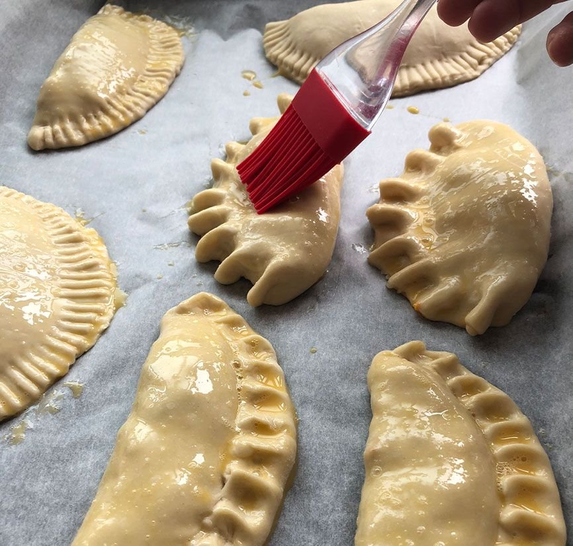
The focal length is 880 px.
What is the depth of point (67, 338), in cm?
38.5
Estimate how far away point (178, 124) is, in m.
0.485
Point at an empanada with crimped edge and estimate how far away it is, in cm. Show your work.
Location: (466, 225)
Edges: (444, 320), (487, 122)
Apparent size = sqrt((487 - 444)^2 + (320 - 122)^2) = 203 px
True size ≈ 9.2 cm
Distance from the camera = focal length * true size / apparent size = 880 * 9.2 / 203 = 39.9 cm
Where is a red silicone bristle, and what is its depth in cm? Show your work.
Location: (300, 146)
Edges: (251, 200), (339, 102)
Apparent size = sqrt((339 - 251)^2 + (200 - 102)^2) = 132 px
True size ≈ 5.9 cm
Distance from the camera = focal length * true size / apparent size = 880 * 5.9 / 132 = 39.3 cm
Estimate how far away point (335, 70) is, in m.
0.385
